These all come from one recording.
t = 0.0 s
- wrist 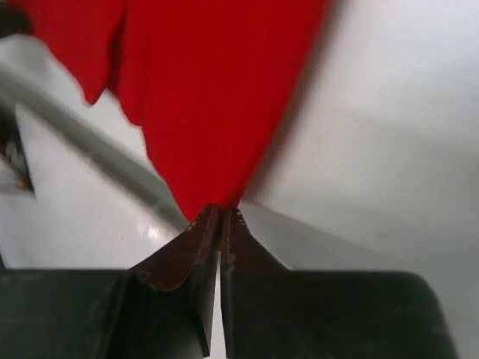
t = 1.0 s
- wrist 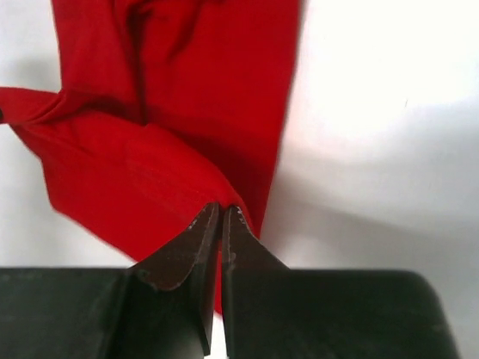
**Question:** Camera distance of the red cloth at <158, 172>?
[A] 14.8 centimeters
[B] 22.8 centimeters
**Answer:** B

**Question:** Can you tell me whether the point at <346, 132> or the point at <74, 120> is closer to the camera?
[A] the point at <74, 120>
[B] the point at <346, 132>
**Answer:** B

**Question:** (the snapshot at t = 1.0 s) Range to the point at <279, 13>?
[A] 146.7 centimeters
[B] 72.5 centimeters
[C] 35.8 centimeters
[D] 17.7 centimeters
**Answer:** D

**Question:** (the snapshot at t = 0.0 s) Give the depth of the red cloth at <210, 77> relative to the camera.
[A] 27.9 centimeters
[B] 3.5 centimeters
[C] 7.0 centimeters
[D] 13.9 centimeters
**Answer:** D

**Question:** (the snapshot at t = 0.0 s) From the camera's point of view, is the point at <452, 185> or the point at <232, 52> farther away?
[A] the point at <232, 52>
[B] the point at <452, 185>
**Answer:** A

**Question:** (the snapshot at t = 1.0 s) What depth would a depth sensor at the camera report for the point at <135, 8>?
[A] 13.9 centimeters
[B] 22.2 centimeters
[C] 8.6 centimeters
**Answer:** B

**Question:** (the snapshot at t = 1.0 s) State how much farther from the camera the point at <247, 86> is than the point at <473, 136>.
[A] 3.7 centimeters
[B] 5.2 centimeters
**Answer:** B

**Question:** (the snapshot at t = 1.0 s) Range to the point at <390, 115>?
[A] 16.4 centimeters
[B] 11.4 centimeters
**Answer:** A

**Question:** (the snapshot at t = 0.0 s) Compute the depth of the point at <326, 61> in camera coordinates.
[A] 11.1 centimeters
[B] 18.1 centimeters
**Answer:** A

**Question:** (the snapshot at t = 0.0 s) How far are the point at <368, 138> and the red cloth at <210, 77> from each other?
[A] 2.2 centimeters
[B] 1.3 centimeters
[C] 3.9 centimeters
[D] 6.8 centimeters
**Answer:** D

